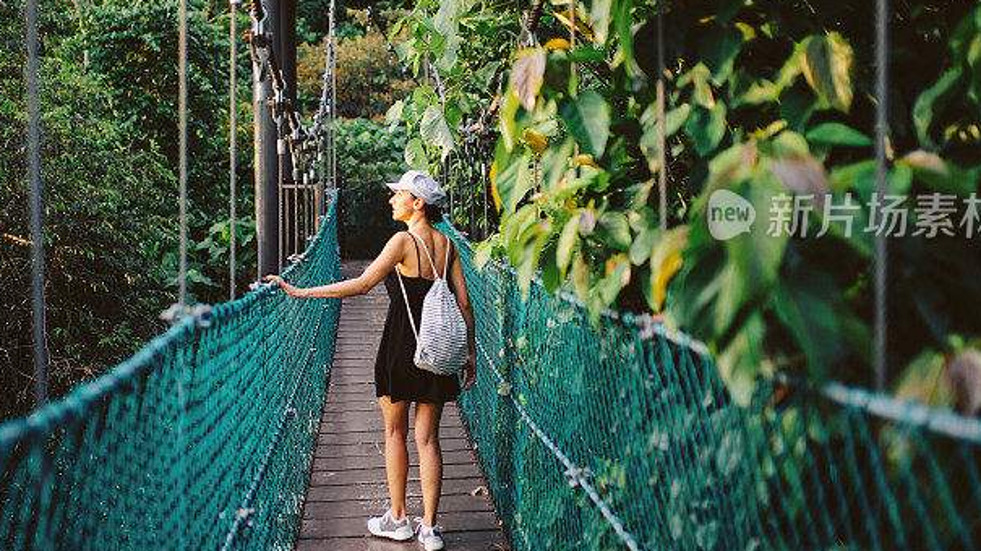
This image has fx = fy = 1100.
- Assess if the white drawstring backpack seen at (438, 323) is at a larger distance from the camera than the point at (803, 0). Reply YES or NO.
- YES
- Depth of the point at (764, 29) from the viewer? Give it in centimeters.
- Roughly 299.4 cm from the viewpoint.
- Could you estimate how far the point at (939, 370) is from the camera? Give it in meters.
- The camera is 2.262 m from the point at (939, 370).
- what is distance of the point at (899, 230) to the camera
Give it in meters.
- About 2.457 m from the camera.
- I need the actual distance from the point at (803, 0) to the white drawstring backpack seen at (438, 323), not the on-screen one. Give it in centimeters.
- I'd say 225.1 cm.
